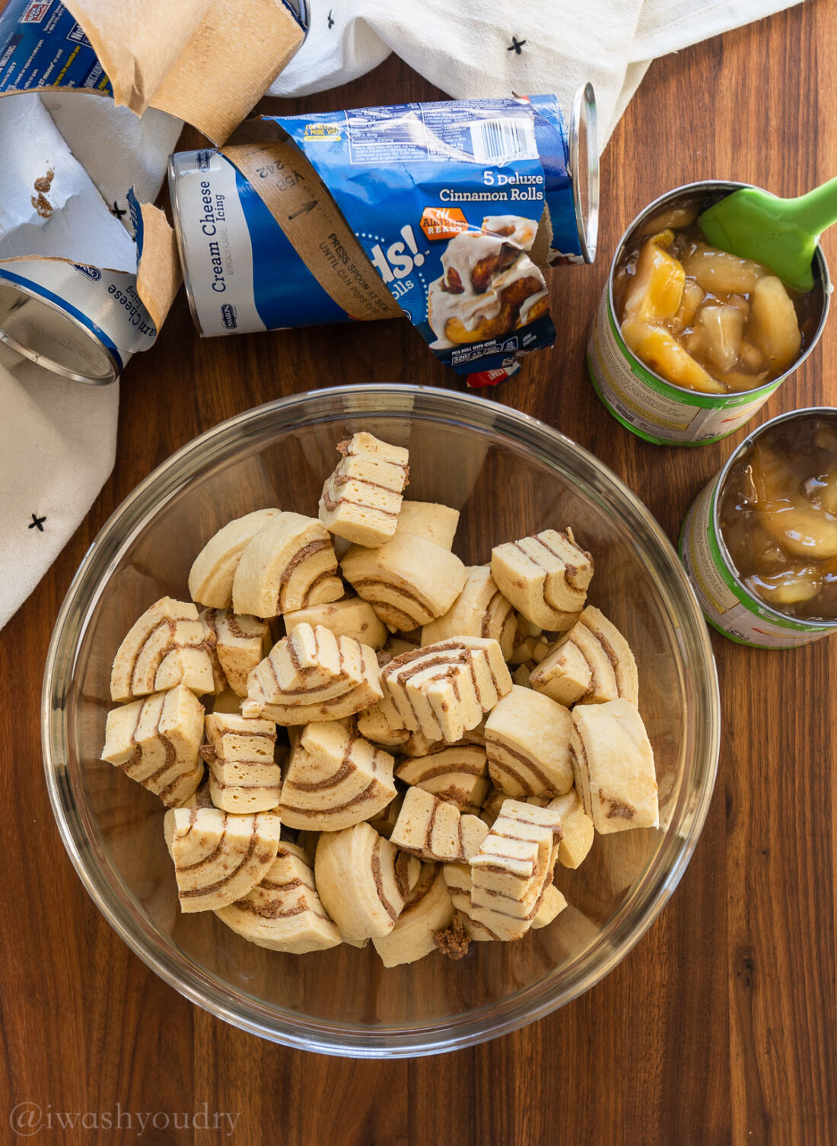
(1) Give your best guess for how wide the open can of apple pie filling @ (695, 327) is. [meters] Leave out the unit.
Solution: 0.079
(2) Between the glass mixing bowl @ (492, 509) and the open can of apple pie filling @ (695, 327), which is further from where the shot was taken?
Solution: glass mixing bowl
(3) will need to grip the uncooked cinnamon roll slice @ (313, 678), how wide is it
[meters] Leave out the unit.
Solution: 0.048
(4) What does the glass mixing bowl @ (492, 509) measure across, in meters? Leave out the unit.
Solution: 0.267
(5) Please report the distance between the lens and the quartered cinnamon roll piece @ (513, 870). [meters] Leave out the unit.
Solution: 0.399
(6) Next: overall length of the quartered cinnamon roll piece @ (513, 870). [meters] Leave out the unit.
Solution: 0.047
